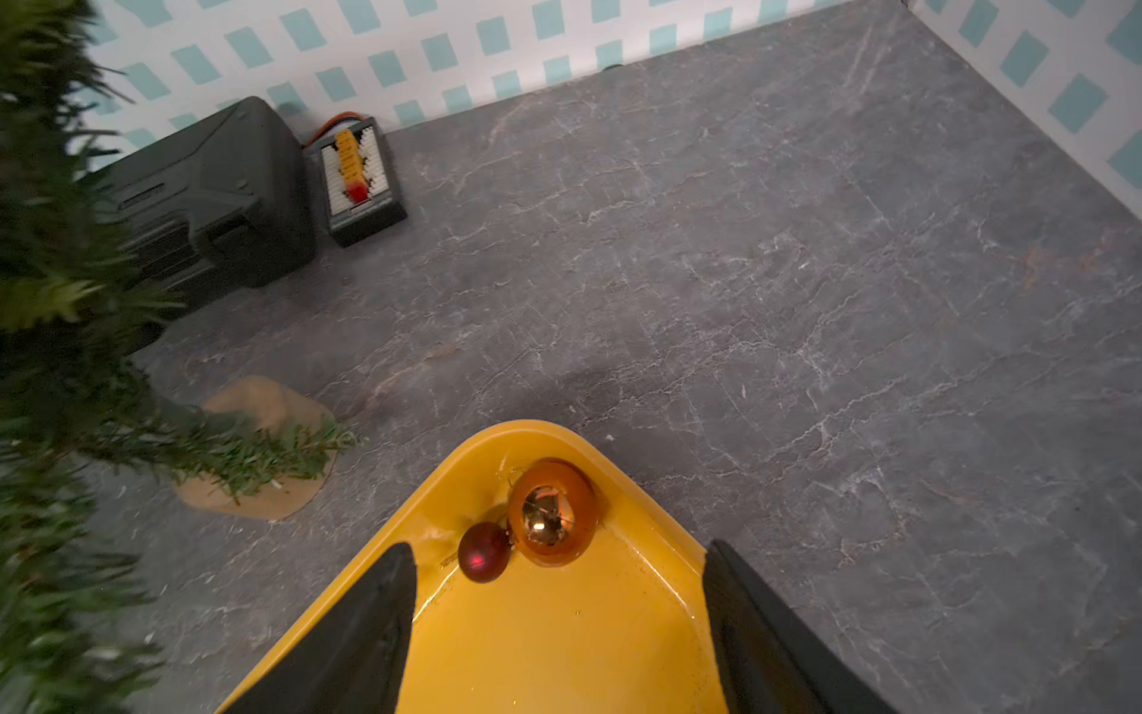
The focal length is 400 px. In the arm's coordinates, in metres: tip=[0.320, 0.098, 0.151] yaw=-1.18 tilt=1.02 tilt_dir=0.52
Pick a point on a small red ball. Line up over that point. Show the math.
Small red ball: pixel (485, 544)
Going straight down, the gripper lands at: (615, 591)
Gap right in the picture ≈ -0.066 m
Gap up in the picture ≈ 0.019 m
Picture right, in the arm's axes = (cos(yaw), sin(yaw)) = (cos(-1.18), sin(-1.18)) = (0.381, -0.925)
Picture up, in the arm's axes = (-sin(yaw), cos(yaw)) = (0.925, 0.381)
Move = gap right · picture right + gap up · picture up = -0.066 · (0.381, -0.925) + 0.019 · (0.925, 0.381) = (-0.008, 0.068) m
Target = tip + move = (0.320, 0.098) + (-0.008, 0.068) = (0.312, 0.166) m
Distance to move = √((-0.008)² + 0.068²) = 0.068 m
Already lined up (within 0.02 m)? 0.068 ≥ 0.02, so no
